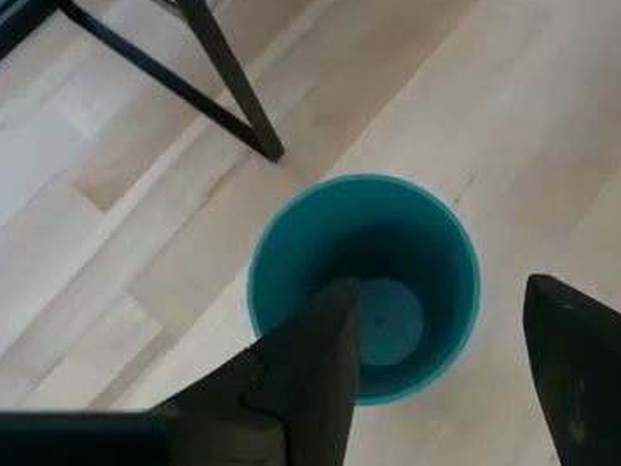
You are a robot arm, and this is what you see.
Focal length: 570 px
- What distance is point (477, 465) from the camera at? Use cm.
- That's 29.5cm.
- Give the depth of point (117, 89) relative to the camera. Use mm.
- Looks like 397mm.
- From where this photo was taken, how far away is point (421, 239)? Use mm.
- The depth is 252mm.
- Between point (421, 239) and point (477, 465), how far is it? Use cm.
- 13.3cm or so.
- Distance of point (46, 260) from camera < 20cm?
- no
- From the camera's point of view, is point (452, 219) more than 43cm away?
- no
